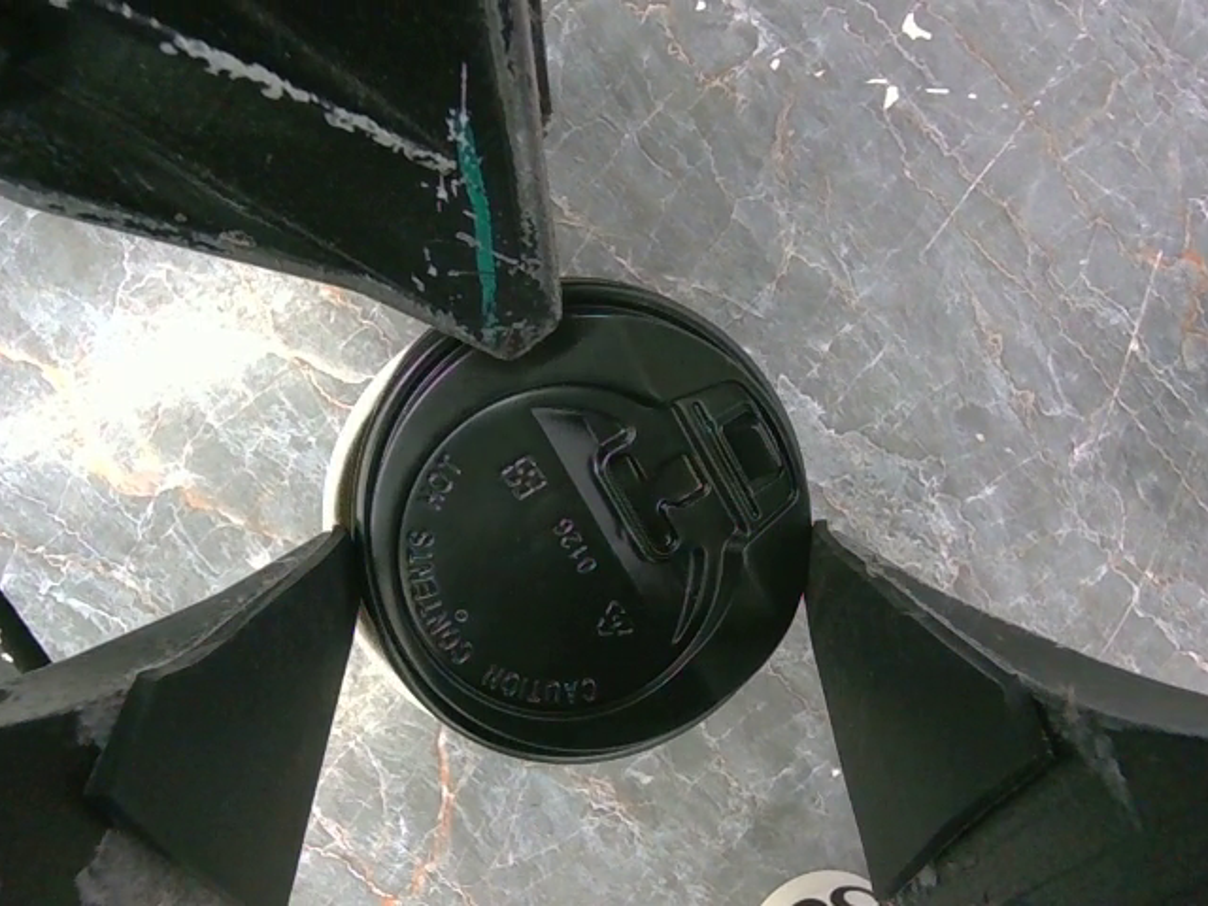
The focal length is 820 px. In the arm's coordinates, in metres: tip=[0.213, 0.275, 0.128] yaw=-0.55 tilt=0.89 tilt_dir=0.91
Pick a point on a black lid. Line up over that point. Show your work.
Black lid: pixel (578, 480)
Spot straight below the gripper: (580, 547)
Offset right in the image ≈ -0.001 m
Offset up in the image ≈ 0.013 m
Image right, in the arm's axes = (cos(yaw), sin(yaw)) = (cos(-0.55), sin(-0.55)) = (0.853, -0.523)
Image up, in the arm's axes = (-sin(yaw), cos(yaw)) = (0.523, 0.853)
Move = offset right * image right + offset up * image up = -0.001 * (0.853, -0.523) + 0.013 * (0.523, 0.853) = (0.006, 0.012) m
New position = tip + move = (0.213, 0.275) + (0.006, 0.012) = (0.219, 0.287) m
Distance to move = sqrt(0.006^2 + 0.012^2) = 0.013 m
Lined up to begin with (within 0.02 m)? 0.013 < 0.02, so yes
